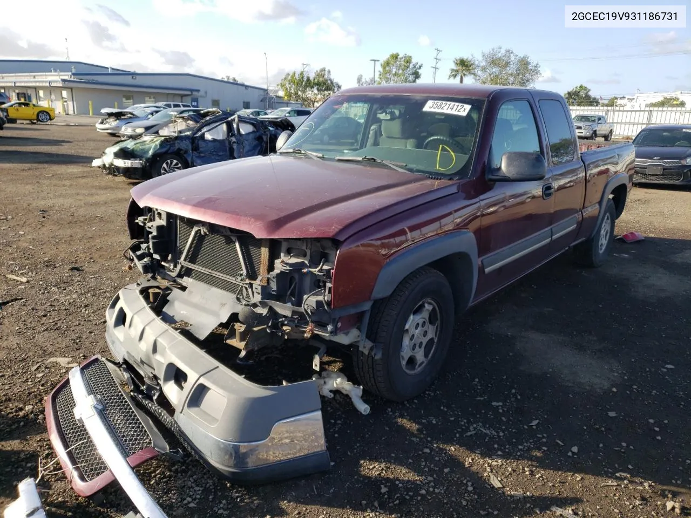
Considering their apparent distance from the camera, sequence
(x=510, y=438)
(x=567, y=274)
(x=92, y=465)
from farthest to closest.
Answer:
(x=567, y=274)
(x=510, y=438)
(x=92, y=465)

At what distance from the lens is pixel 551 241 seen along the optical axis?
4.81 meters

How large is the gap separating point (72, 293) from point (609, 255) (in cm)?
641

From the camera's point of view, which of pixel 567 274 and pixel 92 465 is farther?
pixel 567 274

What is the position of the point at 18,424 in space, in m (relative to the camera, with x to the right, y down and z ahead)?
(-1.86, 0.94, 3.02)

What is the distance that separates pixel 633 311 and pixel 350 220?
3.75 meters

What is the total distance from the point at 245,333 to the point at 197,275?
0.61 meters

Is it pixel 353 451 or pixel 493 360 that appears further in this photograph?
pixel 493 360

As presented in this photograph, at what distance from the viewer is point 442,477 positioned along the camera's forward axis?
2756 millimetres

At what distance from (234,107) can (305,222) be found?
242ft

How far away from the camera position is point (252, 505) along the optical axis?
2.52 metres

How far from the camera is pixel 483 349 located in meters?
4.20

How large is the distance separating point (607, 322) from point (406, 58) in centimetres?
5470

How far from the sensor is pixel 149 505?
210cm

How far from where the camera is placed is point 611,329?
4.71m

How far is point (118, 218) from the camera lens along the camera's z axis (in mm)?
8141

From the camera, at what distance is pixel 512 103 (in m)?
4.22

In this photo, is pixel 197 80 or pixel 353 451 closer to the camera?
pixel 353 451

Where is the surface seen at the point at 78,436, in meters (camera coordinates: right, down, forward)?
(-1.35, 0.90, 2.69)

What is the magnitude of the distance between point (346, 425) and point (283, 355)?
0.83 meters

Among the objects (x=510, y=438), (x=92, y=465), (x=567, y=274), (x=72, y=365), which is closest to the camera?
(x=92, y=465)

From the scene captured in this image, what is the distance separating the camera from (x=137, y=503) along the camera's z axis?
212cm

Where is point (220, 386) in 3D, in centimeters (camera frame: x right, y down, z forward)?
(-60, 61, 255)
